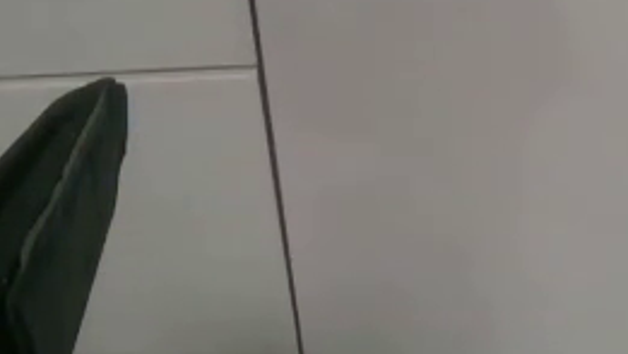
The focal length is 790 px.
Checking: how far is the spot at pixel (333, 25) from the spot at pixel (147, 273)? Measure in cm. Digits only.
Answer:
17.7
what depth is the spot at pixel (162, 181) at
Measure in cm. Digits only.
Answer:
34.2
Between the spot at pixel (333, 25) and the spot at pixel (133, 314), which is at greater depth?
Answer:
spot at pixel (133, 314)
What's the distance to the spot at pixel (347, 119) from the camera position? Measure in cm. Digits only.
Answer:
31.3
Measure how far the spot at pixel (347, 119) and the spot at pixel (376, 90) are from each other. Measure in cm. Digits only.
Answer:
1.9
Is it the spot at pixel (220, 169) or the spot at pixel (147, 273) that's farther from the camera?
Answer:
spot at pixel (147, 273)
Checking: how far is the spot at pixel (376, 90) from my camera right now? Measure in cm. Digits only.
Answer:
30.0
